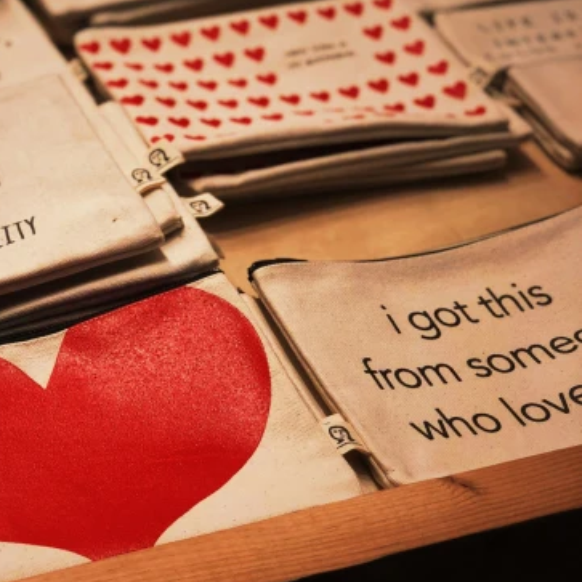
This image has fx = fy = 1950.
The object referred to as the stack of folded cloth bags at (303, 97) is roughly 22 centimetres long.
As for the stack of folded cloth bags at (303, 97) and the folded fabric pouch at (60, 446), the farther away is the stack of folded cloth bags.
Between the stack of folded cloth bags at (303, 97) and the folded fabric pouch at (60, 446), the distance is 27 centimetres.
